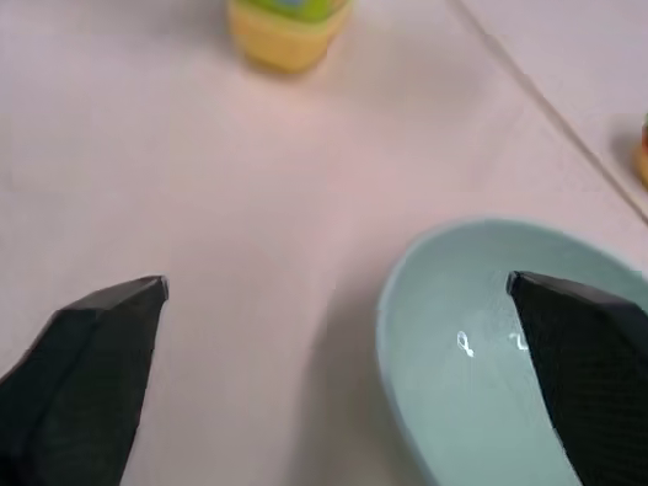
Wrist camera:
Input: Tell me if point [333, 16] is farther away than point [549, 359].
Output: Yes.
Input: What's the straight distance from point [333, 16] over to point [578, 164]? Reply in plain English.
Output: Roughly 18.9 centimetres in a straight line.
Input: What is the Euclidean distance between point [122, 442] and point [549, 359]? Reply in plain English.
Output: approx 7.4 centimetres
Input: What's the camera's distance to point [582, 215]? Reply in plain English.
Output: Roughly 29.3 centimetres from the viewpoint.
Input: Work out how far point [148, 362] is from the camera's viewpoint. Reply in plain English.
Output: It's roughly 9.1 centimetres from the lens.
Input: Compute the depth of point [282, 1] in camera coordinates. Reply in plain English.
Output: Roughly 25.0 centimetres.
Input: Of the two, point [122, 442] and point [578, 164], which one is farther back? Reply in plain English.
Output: Point [578, 164] is the farther one.
